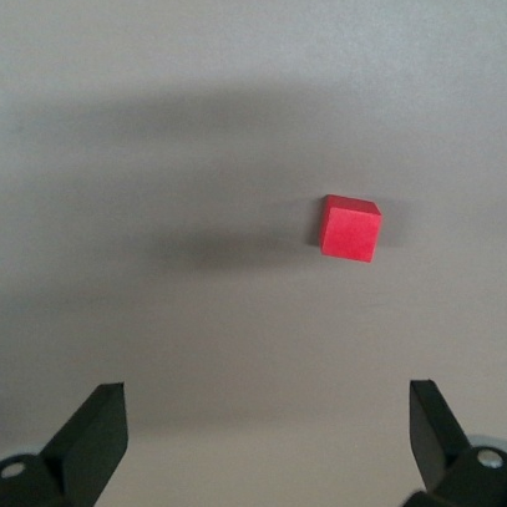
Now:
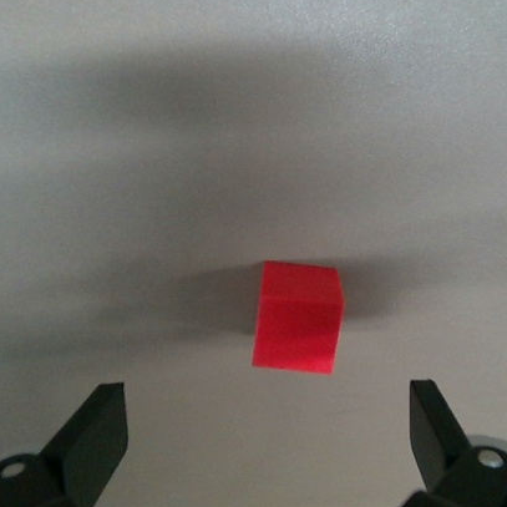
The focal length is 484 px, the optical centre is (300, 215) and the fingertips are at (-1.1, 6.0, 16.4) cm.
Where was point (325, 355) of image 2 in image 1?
[368, 250]
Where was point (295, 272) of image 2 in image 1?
[348, 201]
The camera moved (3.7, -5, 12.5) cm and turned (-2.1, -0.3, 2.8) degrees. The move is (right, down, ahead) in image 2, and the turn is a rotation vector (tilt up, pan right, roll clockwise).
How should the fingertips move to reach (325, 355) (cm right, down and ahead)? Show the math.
In image 1: (368, 250)
Lens distortion: small
With the camera's turn undone = (368, 250) rotated by (2.1, 0.3, -2.8) degrees = (372, 229)
Disparity in y = 229 − 355 = -126 px
Pixels from centre = 229 − 215 = 14 px
Depth = (focal length × move down − pixels from centre × move ahead) / disparity = (484 × (-5) − 14 × 12.5) / (-126) = (-2420 − 175) / (-126) = -2595 / (-126) = 20.6 cm
Right of the camera = (x − centre x) × depth / focal length = (325 − 300) × 20.6 / 484 = 1.1 cm
Down from the camera = (y − centre y) × depth / focal length = (355 − 215) × 20.6 / 484 = 6.0 cm
Offset = (right, down, depth) − fingertips = (1.1, 6.0, 20.6) − (-1.1, 6.0, 16.4) = (2.2, 0.0, 4.2) cm
If I closed now, would that point be between the fingertips? no
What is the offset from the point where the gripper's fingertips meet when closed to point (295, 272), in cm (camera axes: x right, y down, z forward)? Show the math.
In image 1: (348, 201)
Lens distortion: small
With the camera's turn undone = (348, 201) rotated by (2.1, 0.3, -2.8) degrees = (349, 181)
Disparity in y = 181 − 272 = -91 px
Pixels from centre = 181 − 215 = -34 px
Depth = (focal length × move down − pixels from centre × move ahead) / disparity = (484 × (-5) − (-34) × 12.5) / (-91) = (-2420 − (-425)) / (-91) = -1995 / (-91) = 21.9 cm
Right of the camera = (x − centre x) × depth / focal length = (295 − 300) × 21.9 / 484 = -0.2 cm
Down from the camera = (y − centre y) × depth / focal length = (272 − 215) × 21.9 / 484 = 2.6 cm
Offset = (right, down, depth) − fingertips = (-0.2, 2.6, 21.9) − (-1.1, 6.0, 16.4) = (0.9, -3.4, 5.5) cm
If I closed now, would that point be between the fingertips? no
